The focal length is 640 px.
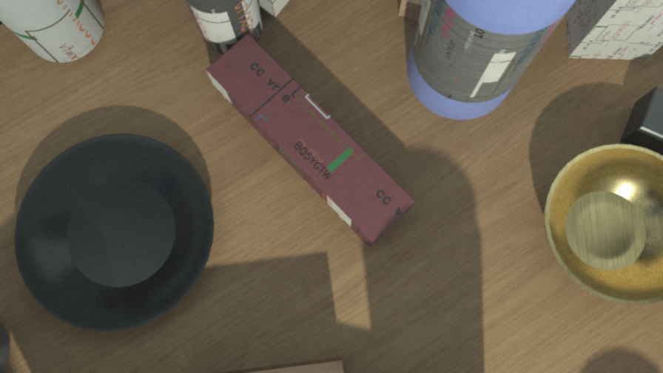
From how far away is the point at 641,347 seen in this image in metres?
0.483

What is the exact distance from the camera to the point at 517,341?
485 mm

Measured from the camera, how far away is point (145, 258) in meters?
0.497

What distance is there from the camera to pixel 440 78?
0.463 meters

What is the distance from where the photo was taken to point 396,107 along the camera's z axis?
1.728 feet

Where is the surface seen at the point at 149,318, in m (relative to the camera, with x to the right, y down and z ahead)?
(-0.134, 0.098, 0.471)

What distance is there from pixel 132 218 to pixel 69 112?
10.8cm

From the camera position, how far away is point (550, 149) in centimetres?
51.8

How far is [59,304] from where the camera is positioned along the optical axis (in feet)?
1.565

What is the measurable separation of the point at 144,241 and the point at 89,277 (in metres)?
0.050

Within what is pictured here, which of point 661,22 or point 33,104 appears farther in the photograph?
point 33,104

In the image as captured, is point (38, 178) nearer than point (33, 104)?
Yes

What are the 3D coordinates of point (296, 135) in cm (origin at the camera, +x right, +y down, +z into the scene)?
(-2.7, -3.9, 48.3)

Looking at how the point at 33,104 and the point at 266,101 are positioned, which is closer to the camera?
the point at 266,101

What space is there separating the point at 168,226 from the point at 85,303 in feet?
0.273

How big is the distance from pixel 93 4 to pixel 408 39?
261 mm

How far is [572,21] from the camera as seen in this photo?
1.728ft

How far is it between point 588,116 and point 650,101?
0.049m

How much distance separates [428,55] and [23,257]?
0.337 m

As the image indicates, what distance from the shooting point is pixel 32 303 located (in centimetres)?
49.5

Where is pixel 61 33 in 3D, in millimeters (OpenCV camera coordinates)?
(-208, -118, 492)
